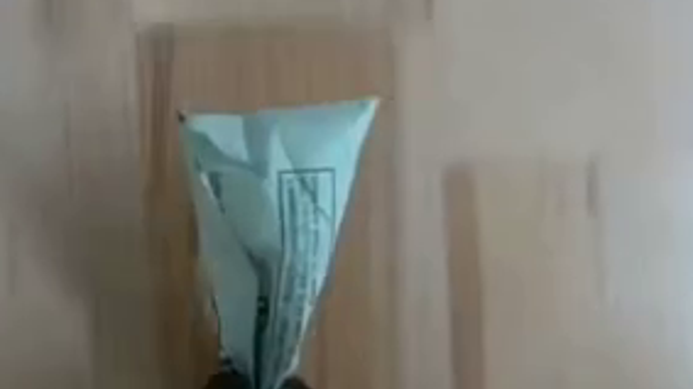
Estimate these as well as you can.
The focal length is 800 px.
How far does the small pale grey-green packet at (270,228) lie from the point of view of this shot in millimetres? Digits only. 99
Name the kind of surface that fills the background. A light wooden surface
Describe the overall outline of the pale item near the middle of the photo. It is roughly a fan or upside-down triangle, wide at the top and pinched narrow at the bottom.
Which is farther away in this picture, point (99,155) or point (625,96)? point (625,96)
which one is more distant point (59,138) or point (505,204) point (505,204)
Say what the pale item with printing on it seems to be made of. It seems to be made of thin, crinkled paper or plastic film.
